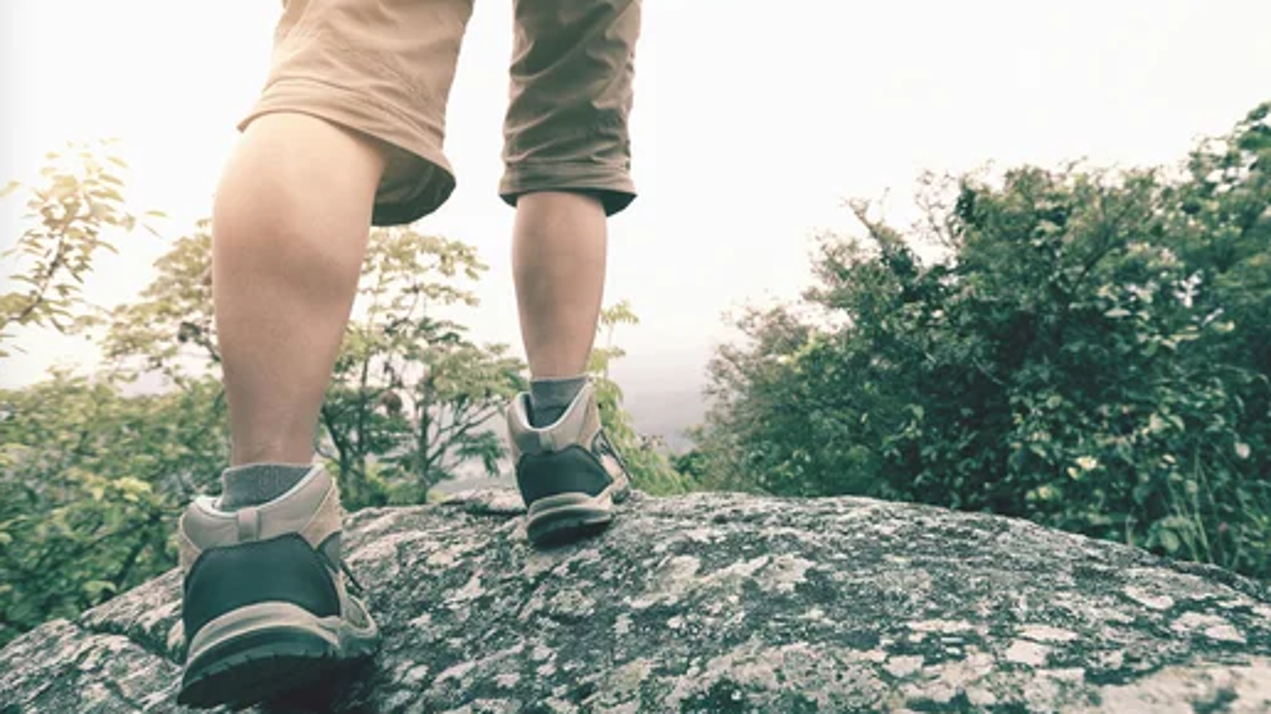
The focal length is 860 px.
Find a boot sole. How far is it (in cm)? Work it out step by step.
Position in the image: (269, 656)
Edges: (181, 678), (375, 631)
Apparent size = √((375 − 181)² + (678 − 631)²) = 200 px
True size ≈ 11.8 cm
Distance = focal length × true size ÷ apparent size = 860 × 11.8 ÷ 200 = 50.7 cm
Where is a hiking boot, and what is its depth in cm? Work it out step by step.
Position in the image: (267, 597)
Edges: (237, 705), (311, 469)
Apparent size = √((311 − 237)² + (705 − 469)²) = 247 px
True size ≈ 15.2 cm
Distance = focal length × true size ÷ apparent size = 860 × 15.2 ÷ 247 = 52.9 cm
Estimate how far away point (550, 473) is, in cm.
73.5
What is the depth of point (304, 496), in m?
0.56
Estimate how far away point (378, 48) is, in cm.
58.8
